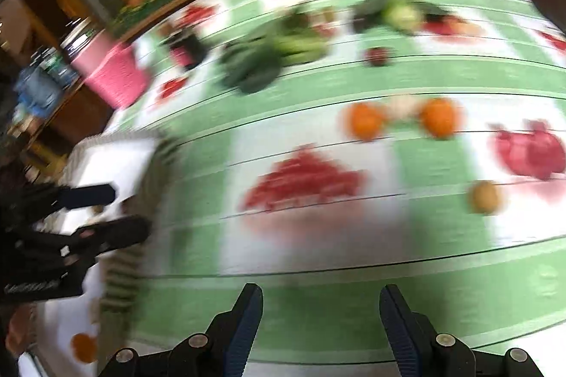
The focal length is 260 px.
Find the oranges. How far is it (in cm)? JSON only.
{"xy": [363, 121], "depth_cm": 17.6}
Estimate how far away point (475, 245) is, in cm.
15.1
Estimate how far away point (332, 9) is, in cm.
26.1
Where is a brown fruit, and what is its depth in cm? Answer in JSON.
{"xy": [484, 196], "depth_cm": 14.3}
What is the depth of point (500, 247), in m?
0.146
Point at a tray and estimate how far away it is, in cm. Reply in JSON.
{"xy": [110, 165], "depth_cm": 27.0}
